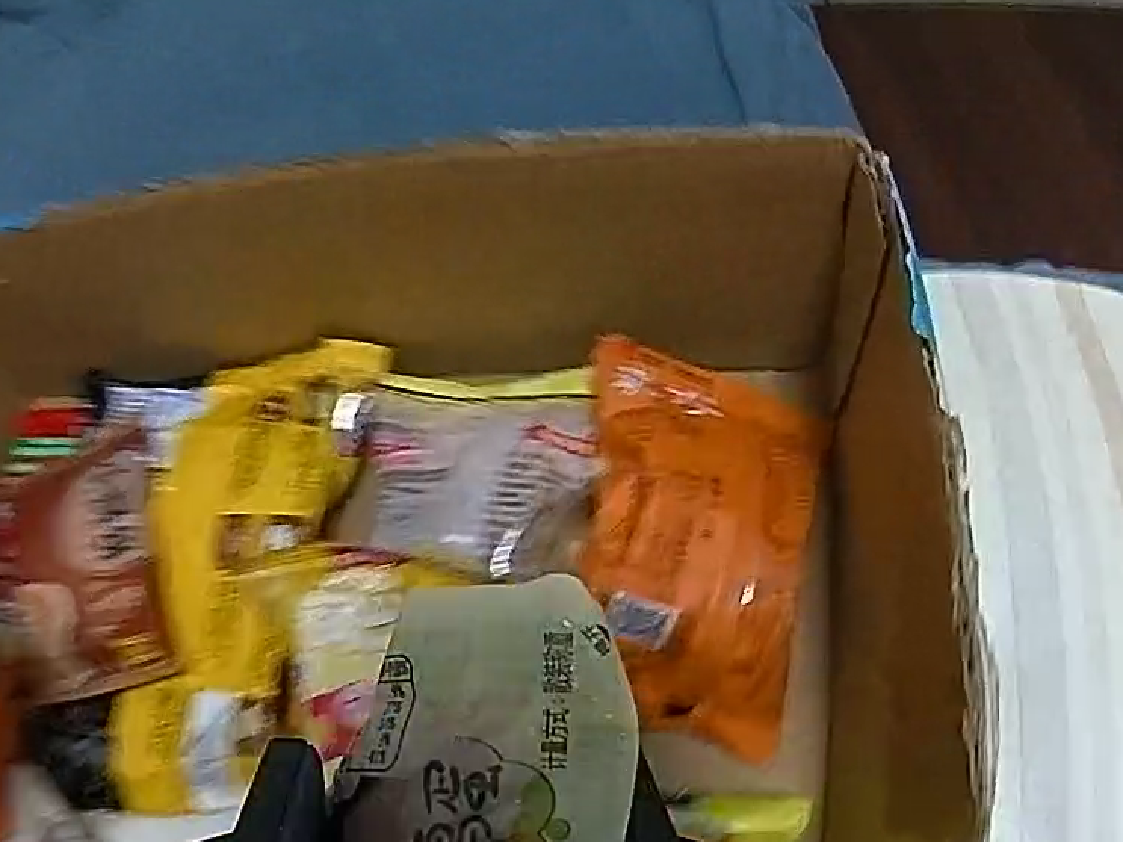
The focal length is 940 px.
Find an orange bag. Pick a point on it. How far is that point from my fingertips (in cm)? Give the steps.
Where the fingertips would meet: pixel (456, 782), depth ~ 12.9 cm
Orange bag: pixel (705, 499), depth ~ 24.0 cm
Forward = object depth - fingertip depth = 24.0 - 12.9 = 11.1 cm
Right of the fingertips ~ 6.6 cm
Down from the fingertips ~ -4.3 cm
Straight-line distance = sqrt(forward**2 + right**2 + down**2) = sqrt(11.1**2 + 6.6**2 + (-4.3)**2) = 13.6 cm
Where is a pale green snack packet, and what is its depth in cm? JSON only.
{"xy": [487, 785], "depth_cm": 10.5}
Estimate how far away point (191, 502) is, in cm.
28.9
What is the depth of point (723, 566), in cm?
23.6
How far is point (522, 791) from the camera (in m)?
0.103
